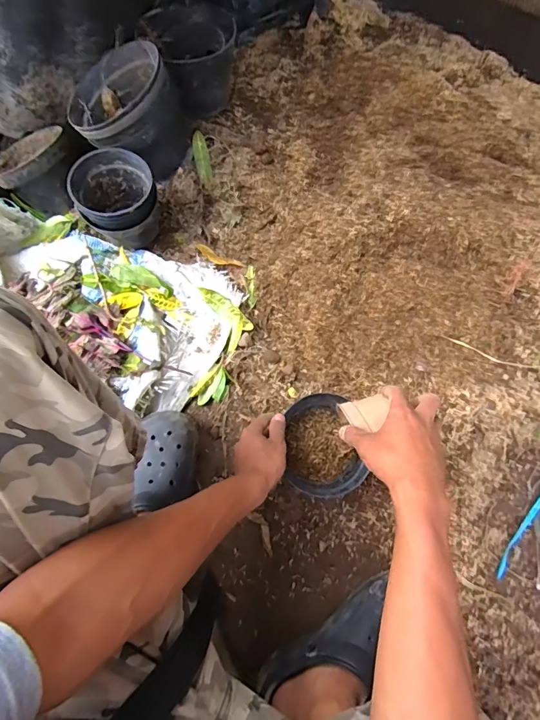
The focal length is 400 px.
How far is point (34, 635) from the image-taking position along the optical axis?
232 mm

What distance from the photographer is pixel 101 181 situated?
2.188 ft

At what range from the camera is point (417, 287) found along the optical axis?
2.214ft

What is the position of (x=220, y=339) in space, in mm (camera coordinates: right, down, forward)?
(-86, -36, 692)

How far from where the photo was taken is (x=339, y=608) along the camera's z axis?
1.912ft

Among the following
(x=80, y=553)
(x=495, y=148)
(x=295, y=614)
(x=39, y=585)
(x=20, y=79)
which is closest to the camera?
(x=39, y=585)

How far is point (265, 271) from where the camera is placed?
723 mm

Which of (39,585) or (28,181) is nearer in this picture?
(39,585)

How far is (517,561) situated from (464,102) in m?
0.908

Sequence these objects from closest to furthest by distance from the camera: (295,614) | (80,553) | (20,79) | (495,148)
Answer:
(80,553) → (295,614) → (20,79) → (495,148)

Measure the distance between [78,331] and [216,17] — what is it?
651 millimetres

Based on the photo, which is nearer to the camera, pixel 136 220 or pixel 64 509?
pixel 64 509

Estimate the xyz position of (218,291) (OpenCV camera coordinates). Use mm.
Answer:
(-89, -120, 694)

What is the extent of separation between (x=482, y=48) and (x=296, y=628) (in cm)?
121.7

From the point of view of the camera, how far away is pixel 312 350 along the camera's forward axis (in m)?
0.689

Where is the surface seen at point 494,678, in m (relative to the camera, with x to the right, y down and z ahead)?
(0.339, 0.481, 0.600)

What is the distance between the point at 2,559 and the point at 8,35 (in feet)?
2.502

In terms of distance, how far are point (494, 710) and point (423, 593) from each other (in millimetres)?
478

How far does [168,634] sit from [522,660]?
1.915 feet

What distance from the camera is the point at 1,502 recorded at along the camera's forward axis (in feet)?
0.806

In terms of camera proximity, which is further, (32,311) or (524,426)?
(524,426)

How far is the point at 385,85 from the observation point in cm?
84.9

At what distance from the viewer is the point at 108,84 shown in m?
0.705
